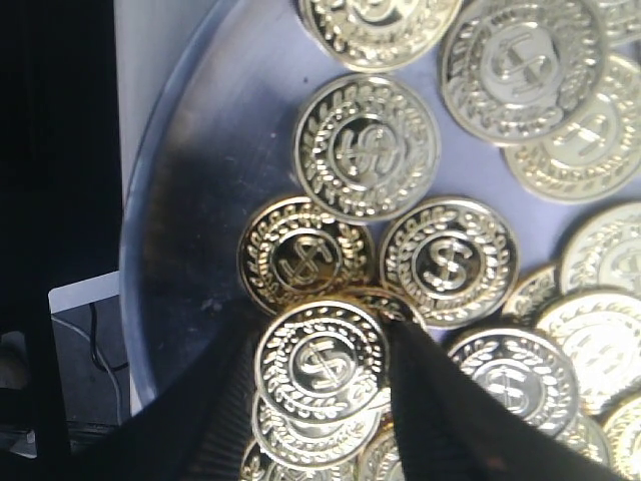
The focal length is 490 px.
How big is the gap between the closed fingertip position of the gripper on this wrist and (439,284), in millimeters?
33

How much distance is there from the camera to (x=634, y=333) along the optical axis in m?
0.119

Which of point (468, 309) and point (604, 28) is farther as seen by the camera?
point (468, 309)

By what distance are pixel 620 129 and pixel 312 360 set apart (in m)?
0.087

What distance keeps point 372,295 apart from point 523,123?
5.2 centimetres

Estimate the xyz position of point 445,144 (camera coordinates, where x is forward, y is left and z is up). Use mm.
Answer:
(114, -29, 18)

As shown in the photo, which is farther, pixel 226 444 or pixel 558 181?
pixel 558 181

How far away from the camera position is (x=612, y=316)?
0.118 metres

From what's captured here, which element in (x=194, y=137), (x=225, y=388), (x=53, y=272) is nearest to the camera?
(x=225, y=388)

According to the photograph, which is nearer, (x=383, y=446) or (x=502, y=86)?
(x=502, y=86)

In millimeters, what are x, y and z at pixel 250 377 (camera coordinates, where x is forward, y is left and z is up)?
(112, 15, -35)

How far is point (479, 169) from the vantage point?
11.5 cm

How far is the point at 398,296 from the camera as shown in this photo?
0.121 metres

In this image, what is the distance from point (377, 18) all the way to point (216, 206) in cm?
5.5

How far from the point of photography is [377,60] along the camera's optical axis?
106mm

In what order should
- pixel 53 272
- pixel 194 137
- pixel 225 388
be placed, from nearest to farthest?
pixel 225 388, pixel 194 137, pixel 53 272

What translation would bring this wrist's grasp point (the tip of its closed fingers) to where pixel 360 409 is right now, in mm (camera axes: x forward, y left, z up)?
(1, -8, -12)

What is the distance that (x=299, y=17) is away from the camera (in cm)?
10.2

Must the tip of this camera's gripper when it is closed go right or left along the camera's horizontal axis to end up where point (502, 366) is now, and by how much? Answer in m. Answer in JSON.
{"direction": "right", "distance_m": 0.044}

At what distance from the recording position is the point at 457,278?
0.398ft

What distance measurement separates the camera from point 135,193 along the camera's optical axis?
11.0 centimetres

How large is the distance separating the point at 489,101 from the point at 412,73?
18mm

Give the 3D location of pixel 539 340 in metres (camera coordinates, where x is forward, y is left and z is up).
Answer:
(0.120, -0.053, -0.029)

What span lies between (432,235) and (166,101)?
67 mm

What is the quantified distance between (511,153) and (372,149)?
3.2cm

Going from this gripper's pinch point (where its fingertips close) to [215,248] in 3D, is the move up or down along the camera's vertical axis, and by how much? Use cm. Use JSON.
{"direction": "up", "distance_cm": 2.7}

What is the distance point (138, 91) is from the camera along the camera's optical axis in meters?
0.114
